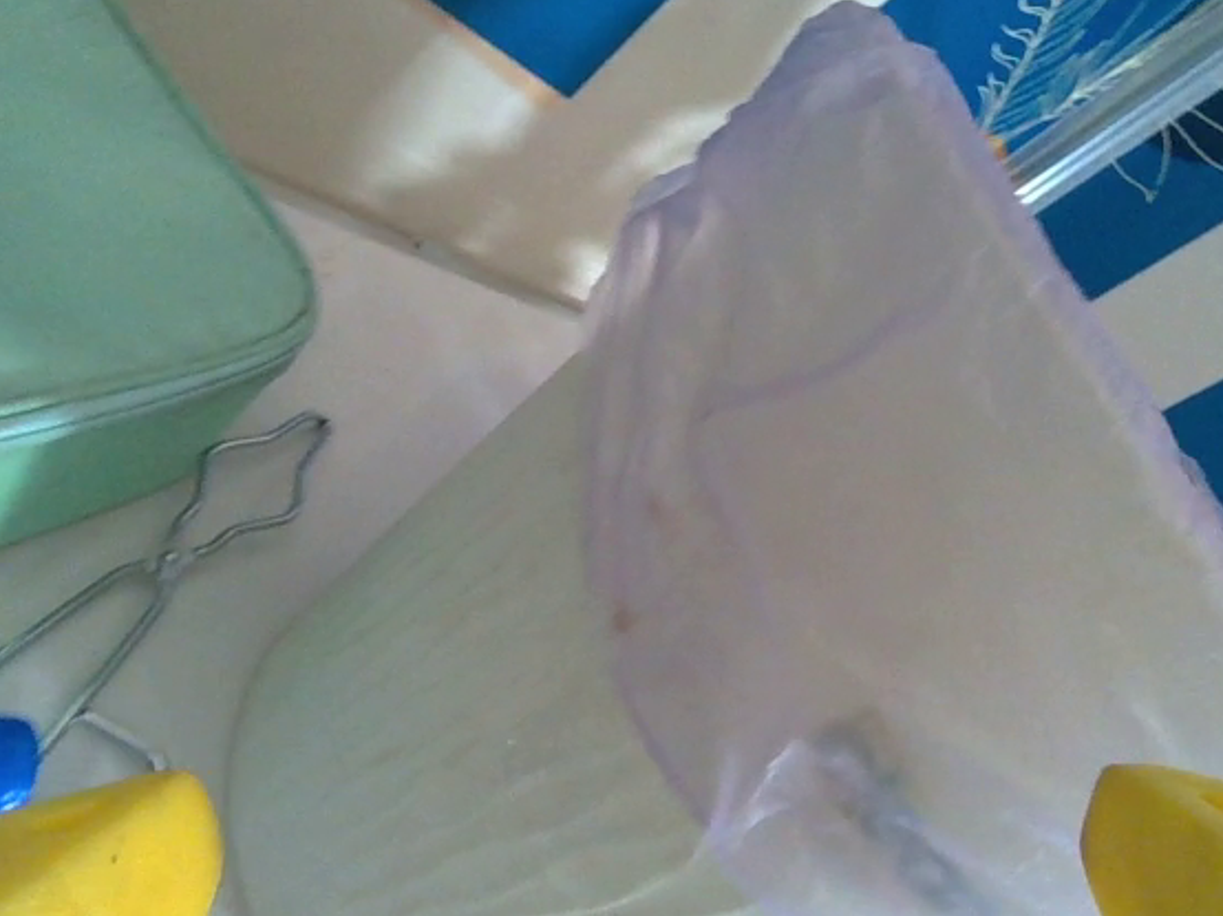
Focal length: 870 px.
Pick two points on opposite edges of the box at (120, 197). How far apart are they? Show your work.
Physical size: about 18.2 cm
Opposite edges: (120, 20), (120, 504)
Apparent size = 504 - 20 = 484 px
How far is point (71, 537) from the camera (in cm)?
30.4
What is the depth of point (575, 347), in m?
0.663
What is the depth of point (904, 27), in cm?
58.0
